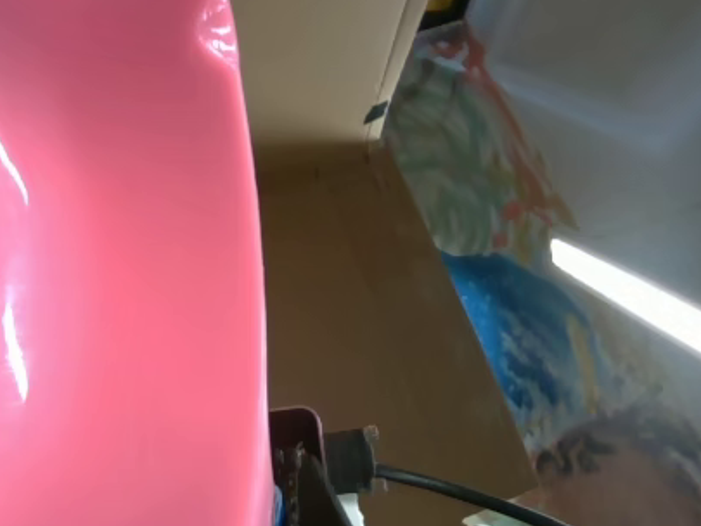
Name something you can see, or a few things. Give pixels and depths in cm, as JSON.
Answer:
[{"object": "strip light", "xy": [691, 324], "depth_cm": 184.5}]

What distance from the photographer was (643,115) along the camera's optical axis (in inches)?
82.97

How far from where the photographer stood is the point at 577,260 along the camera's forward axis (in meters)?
2.15

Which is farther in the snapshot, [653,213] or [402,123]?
[402,123]

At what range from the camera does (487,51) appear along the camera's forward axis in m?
2.50

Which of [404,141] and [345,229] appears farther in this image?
[404,141]

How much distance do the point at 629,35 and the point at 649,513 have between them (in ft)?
5.68

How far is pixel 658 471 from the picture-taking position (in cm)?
222.8

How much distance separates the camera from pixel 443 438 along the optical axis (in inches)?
34.33

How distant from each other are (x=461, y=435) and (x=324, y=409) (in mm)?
211

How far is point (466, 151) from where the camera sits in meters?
2.38

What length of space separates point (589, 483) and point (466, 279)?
0.90 m

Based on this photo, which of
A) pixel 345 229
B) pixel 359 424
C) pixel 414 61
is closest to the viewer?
pixel 359 424

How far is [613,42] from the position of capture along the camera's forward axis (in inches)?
85.11

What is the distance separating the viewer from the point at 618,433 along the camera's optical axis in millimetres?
2265

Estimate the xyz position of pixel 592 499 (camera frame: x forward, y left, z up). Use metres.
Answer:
(2.215, -0.908, -0.897)

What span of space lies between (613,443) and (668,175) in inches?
39.79

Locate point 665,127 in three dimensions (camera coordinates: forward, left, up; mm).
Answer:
(2052, -1051, 456)
